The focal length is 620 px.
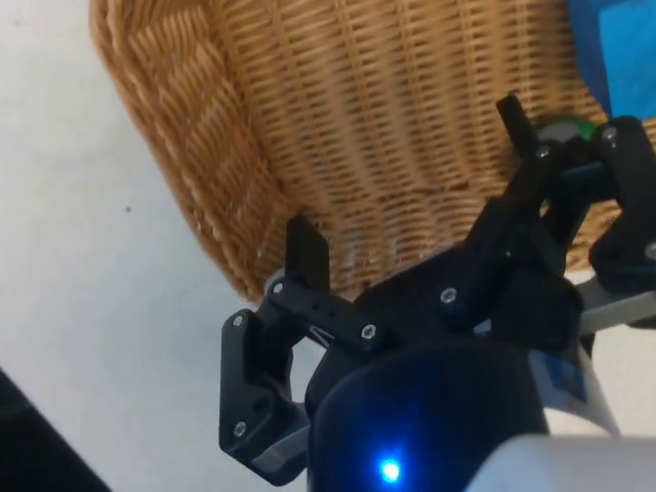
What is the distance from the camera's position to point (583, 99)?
30.3 centimetres

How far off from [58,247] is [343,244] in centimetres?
18.6

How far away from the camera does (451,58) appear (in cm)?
29.3

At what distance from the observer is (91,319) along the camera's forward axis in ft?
1.420

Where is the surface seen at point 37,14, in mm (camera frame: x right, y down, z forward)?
(-142, -117, 304)

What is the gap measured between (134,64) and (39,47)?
0.318 feet

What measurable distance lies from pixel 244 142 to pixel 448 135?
0.340ft

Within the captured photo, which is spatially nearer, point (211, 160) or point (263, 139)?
point (211, 160)

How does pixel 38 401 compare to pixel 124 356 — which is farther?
pixel 38 401

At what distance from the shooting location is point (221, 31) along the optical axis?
29.1cm

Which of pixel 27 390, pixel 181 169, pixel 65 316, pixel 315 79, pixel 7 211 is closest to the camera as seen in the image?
pixel 181 169

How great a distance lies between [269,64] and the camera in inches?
11.77

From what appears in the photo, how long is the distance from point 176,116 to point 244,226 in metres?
0.068

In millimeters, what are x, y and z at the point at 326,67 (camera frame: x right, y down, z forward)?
(-2, -91, 299)

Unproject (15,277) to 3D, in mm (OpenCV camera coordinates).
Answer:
(-207, 13, 414)

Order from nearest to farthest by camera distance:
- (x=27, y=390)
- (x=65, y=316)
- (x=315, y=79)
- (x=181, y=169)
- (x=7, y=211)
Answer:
1. (x=181, y=169)
2. (x=315, y=79)
3. (x=7, y=211)
4. (x=65, y=316)
5. (x=27, y=390)

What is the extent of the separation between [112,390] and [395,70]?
330mm

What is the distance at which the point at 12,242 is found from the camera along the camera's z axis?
15.55 inches

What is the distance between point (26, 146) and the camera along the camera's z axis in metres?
0.350

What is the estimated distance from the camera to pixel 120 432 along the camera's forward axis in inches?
20.18

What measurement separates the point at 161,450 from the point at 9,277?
19.8 cm

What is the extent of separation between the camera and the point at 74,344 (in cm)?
45.1

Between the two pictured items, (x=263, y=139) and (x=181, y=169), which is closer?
(x=181, y=169)
